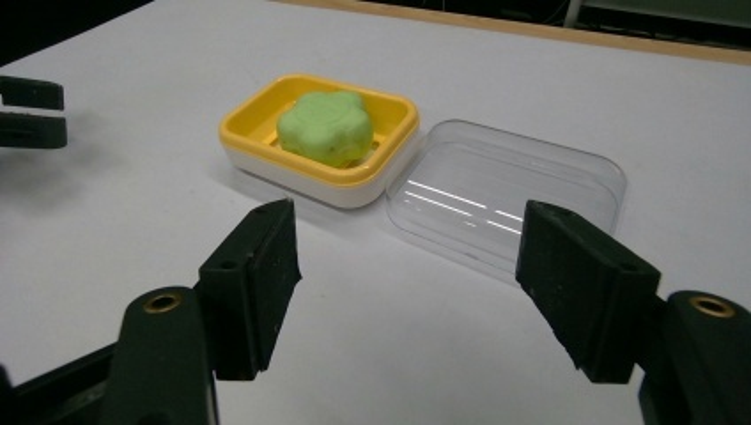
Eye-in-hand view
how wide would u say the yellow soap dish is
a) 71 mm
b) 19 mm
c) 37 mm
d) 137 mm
d

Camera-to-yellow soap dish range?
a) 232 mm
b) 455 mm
a

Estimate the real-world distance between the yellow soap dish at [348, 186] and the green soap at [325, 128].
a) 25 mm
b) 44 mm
b

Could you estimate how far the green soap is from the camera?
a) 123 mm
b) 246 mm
b

